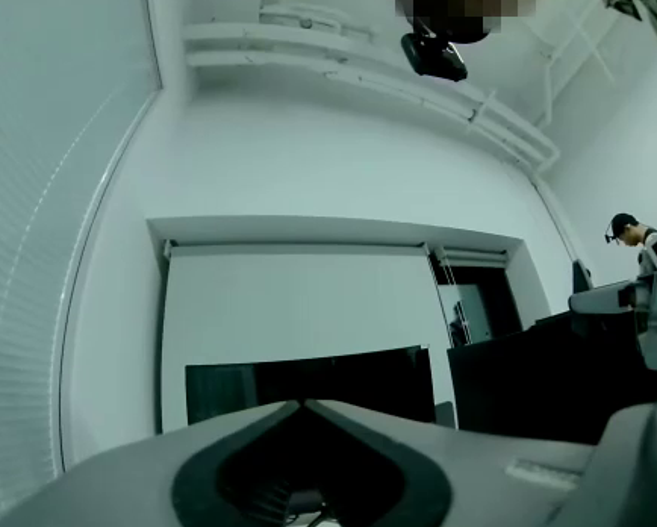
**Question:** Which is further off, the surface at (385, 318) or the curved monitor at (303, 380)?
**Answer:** the surface at (385, 318)

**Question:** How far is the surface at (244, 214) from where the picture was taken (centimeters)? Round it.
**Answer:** 82 centimeters

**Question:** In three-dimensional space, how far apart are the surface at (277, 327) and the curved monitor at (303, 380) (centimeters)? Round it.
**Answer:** 38 centimeters

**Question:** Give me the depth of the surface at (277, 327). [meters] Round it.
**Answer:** 0.81 meters

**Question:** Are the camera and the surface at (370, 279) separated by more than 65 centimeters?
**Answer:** yes

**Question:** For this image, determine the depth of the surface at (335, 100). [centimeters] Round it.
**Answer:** 156 centimeters

